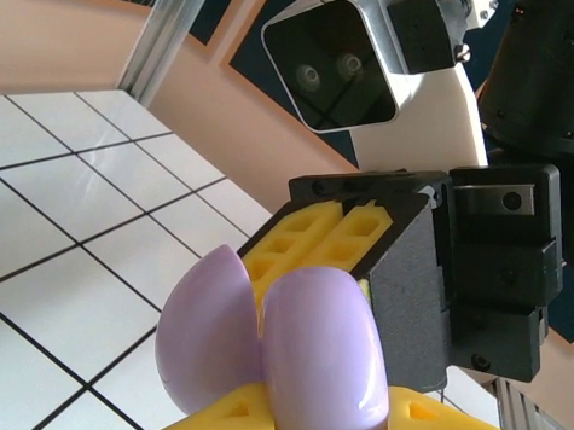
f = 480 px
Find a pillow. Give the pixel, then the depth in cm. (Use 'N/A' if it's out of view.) N/A
Find a purple charging case and give the pixel. (Use 'N/A' if it's out of view.) 320,371
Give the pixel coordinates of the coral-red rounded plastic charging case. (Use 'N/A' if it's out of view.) N/A
Along the viewing direction, how far away is the spot at 123,76? 75.1 centimeters.
